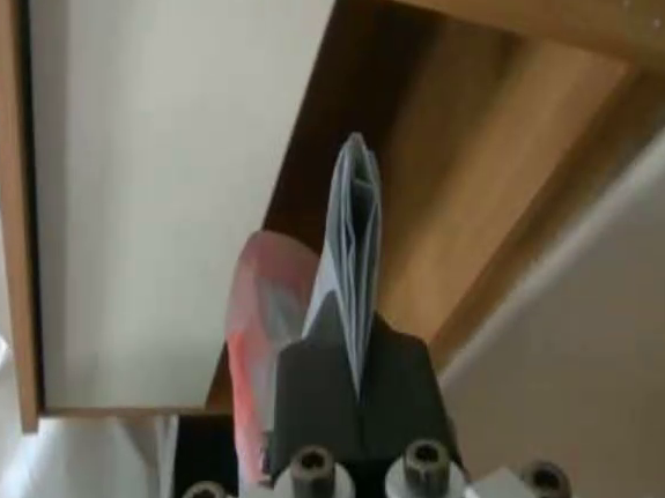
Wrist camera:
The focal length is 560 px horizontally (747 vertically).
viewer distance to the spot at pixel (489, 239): 49 cm
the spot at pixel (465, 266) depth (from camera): 51 cm
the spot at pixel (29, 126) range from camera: 29 cm
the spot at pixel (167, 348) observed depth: 46 cm
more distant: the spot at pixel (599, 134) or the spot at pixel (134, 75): the spot at pixel (599, 134)
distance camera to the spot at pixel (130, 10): 27 cm
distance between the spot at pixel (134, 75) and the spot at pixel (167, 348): 22 cm
